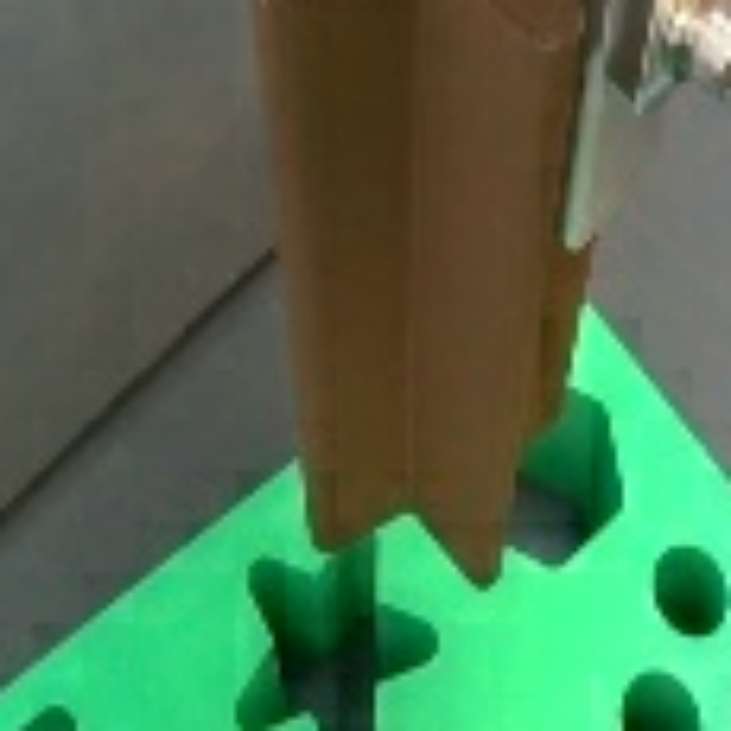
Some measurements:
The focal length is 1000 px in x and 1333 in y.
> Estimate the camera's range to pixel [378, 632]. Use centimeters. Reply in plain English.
The z-distance from the camera to pixel [378, 632] is 29.4 cm.
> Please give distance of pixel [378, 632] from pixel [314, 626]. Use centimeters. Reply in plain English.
The estimated distance from pixel [314, 626] to pixel [378, 632] is 2.6 cm.
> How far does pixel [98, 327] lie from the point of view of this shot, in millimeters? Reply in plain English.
Measured from the camera, pixel [98, 327] is 366 mm away.
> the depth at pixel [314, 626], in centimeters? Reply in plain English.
Relative to the camera, pixel [314, 626] sits at a depth of 31.2 cm.
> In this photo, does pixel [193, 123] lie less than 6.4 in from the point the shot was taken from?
no
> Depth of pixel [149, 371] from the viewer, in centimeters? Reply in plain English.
The depth of pixel [149, 371] is 38.2 cm.
